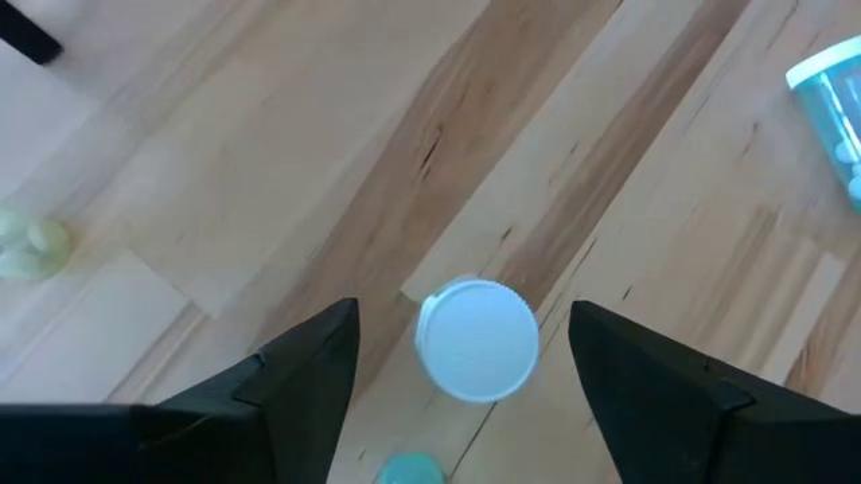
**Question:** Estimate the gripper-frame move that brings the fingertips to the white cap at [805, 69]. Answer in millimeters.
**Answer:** Right by 132 mm; up by 62 mm; forward by 82 mm.

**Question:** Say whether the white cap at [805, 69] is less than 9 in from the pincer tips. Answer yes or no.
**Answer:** Yes.

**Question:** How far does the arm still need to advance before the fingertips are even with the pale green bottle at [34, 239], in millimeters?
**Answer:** 42 mm.

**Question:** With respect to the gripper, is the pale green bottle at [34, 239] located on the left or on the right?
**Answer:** Left.

